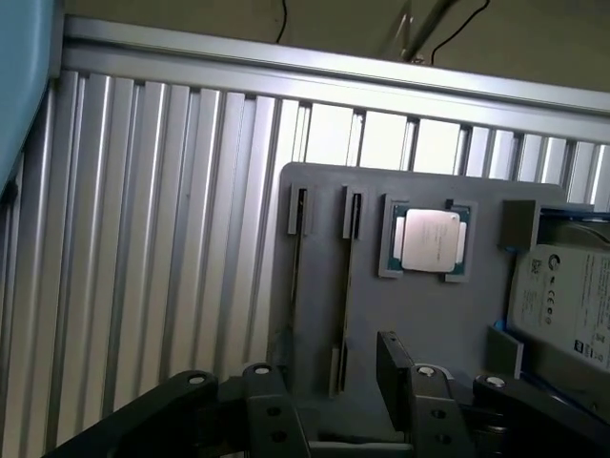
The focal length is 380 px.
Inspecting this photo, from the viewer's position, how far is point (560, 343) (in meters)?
0.215

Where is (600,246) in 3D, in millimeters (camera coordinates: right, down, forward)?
(155, 7, 194)

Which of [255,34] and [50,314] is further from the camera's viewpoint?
[255,34]

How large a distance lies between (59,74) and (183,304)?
175 millimetres

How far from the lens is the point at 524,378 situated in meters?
0.243

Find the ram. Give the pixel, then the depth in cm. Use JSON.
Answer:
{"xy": [344, 285], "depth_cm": 27.1}

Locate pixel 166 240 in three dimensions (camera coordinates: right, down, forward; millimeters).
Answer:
(-101, 5, 275)

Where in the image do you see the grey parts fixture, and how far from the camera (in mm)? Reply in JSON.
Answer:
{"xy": [448, 314], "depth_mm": 273}

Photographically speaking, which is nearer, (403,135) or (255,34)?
(403,135)

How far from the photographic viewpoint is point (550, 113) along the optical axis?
0.918 ft

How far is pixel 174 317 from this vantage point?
0.913ft

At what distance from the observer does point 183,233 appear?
0.907 ft

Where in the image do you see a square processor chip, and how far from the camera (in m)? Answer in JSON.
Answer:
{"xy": [428, 239], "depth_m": 0.256}

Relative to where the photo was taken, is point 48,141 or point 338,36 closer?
point 48,141

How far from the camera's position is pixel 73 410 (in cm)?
27.9

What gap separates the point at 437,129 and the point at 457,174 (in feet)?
0.119

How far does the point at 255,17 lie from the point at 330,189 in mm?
1004

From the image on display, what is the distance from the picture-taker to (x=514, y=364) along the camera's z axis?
0.239 meters

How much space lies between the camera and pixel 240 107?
0.270 m
